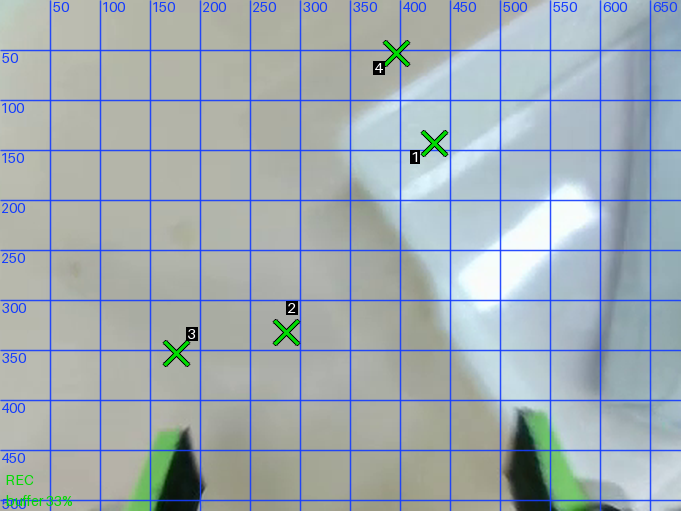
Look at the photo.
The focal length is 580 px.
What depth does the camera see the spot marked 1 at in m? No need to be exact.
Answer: About 0.24 m.
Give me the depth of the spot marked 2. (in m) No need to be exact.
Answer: Around 0.26 m.
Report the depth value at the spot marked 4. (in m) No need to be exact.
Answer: Estimated at 0.27 m.
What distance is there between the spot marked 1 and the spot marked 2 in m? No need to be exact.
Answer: Roughly 0.11 m.
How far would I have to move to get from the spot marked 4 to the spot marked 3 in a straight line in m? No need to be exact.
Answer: Approximately 0.18 m.
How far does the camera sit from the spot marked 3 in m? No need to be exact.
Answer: I'd estimate 0.26 m.
